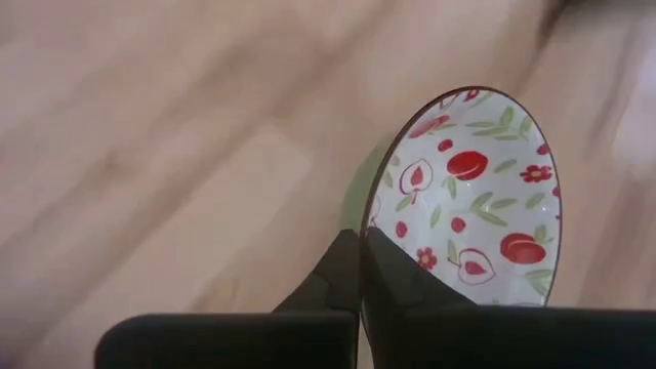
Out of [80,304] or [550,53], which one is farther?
[550,53]

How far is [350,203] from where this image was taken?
0.207 metres

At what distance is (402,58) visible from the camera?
245mm

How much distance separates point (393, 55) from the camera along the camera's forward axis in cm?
24.4

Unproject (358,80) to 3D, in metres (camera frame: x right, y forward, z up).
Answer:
(0.022, 0.232, 0.074)

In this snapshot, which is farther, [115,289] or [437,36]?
[437,36]

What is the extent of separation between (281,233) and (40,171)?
0.131m

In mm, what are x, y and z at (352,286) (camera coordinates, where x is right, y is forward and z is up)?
(5, 69, -20)

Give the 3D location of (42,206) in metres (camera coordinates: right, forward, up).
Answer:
(-0.146, 0.170, -0.010)

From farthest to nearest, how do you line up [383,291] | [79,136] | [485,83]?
1. [485,83]
2. [79,136]
3. [383,291]

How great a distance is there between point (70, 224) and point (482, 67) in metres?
0.292

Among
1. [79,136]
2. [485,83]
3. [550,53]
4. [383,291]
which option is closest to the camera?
[383,291]

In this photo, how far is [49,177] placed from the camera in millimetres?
174

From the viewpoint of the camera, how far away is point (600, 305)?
228 mm

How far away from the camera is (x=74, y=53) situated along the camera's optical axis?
19.4 cm

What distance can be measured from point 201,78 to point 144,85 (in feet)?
0.109

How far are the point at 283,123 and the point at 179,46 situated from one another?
0.081 m

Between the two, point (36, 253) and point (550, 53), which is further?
point (550, 53)

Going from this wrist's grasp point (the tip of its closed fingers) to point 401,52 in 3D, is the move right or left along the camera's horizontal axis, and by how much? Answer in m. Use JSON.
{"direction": "right", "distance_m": 0.044}

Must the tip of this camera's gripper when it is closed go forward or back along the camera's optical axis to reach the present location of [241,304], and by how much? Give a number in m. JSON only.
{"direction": "forward", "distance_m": 0.070}

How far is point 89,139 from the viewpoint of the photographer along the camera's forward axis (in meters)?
0.183

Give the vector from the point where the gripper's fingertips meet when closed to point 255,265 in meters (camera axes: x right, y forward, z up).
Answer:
(-0.050, 0.077, -0.025)

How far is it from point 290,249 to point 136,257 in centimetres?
8.1

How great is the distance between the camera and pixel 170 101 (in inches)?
7.84

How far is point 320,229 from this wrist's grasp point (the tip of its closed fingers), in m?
0.091

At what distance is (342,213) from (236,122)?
8.6cm

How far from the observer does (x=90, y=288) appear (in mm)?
166
